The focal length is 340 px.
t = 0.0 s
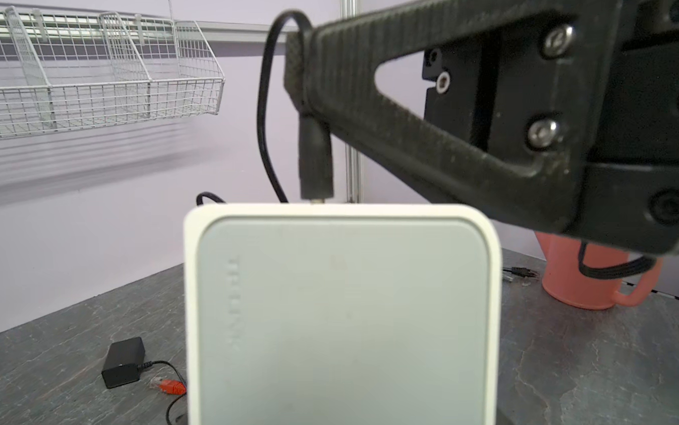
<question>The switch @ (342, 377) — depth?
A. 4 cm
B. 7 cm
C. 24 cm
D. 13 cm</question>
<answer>B</answer>
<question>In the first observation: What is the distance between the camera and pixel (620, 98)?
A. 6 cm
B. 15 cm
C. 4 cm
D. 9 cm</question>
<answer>D</answer>
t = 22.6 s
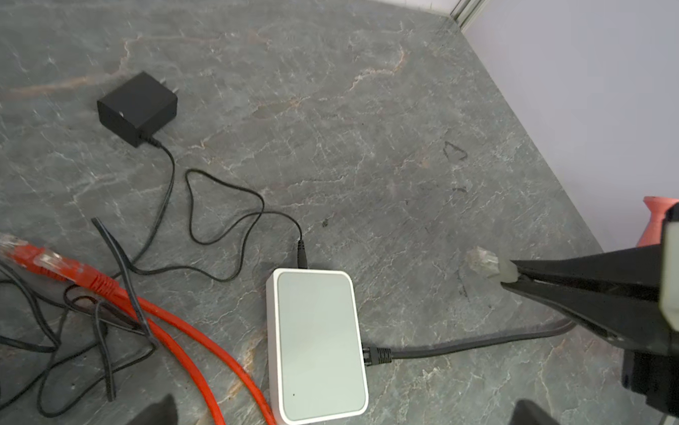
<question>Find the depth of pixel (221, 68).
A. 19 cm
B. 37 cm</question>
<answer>B</answer>
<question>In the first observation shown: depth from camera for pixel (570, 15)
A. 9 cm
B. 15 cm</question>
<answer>A</answer>
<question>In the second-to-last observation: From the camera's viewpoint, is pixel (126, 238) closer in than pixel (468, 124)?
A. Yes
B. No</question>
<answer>B</answer>
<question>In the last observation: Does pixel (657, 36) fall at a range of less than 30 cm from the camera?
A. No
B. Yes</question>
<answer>A</answer>
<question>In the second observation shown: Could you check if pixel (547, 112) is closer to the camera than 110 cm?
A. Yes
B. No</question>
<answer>A</answer>
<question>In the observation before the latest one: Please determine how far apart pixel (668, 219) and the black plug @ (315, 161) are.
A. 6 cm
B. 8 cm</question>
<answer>B</answer>
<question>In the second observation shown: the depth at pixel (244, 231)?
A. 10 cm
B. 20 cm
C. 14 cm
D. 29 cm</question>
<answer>D</answer>
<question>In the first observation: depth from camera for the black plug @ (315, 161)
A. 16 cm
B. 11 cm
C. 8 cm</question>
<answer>C</answer>
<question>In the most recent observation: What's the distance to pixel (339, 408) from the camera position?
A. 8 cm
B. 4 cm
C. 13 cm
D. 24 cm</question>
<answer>D</answer>
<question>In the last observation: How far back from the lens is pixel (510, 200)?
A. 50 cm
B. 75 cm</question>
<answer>A</answer>
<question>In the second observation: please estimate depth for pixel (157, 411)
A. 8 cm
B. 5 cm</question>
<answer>A</answer>
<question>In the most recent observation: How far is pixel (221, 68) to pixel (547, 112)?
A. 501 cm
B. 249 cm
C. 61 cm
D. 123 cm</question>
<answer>C</answer>
